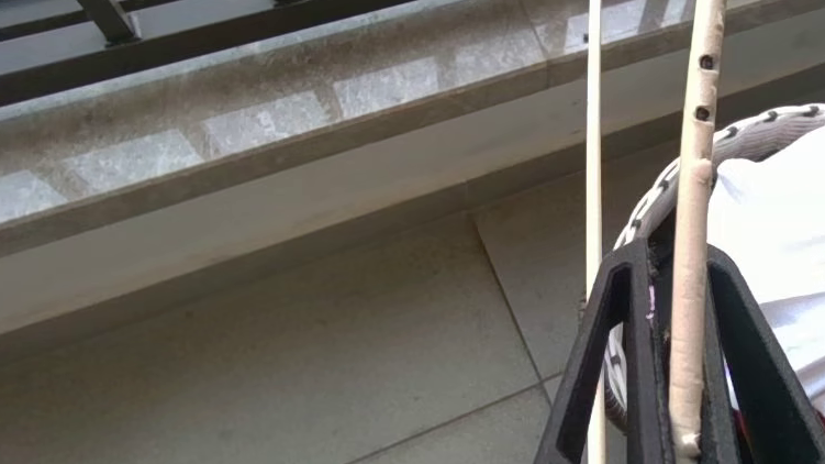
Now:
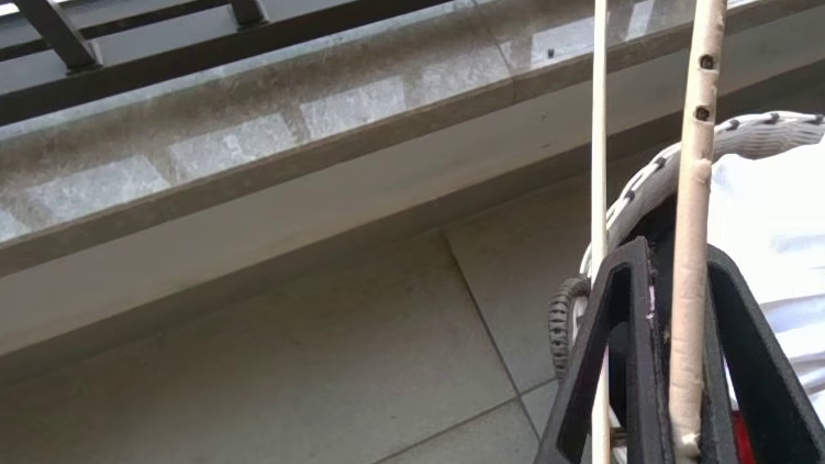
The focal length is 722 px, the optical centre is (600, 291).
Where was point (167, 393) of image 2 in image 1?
[195, 365]
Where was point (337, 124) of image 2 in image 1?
[370, 104]
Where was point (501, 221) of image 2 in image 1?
[529, 206]
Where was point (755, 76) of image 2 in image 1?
[790, 67]
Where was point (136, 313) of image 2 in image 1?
[167, 286]
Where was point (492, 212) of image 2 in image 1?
[521, 197]
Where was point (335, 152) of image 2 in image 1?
[367, 131]
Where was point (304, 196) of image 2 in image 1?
[335, 175]
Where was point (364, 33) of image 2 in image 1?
[399, 12]
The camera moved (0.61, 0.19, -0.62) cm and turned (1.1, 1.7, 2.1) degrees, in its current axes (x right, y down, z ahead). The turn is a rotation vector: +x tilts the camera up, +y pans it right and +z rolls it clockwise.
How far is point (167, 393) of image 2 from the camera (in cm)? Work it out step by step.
In image 1: (195, 365)
Lens distortion: small
Corrected for the turn = (195, 365) rotated by (-1.1, -1.7, -2.1) degrees = (169, 396)
Shift in y = 396 - 393 = 3 px, too small to triangulate
Depth ≈ 79.1 cm
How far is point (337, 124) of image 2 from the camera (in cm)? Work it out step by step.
In image 1: (370, 104)
Lens distortion: small
Corrected for the turn = (370, 104) rotated by (-1.1, -1.7, -2.1) degrees = (341, 126)
Shift in x = 341 - 337 = 4 px, too small to triangulate
Depth ≈ 63.7 cm
